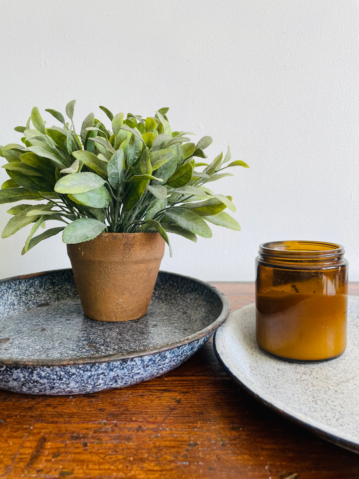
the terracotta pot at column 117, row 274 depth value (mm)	344
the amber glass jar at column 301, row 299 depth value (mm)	287
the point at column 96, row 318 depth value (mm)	364
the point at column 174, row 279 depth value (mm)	450
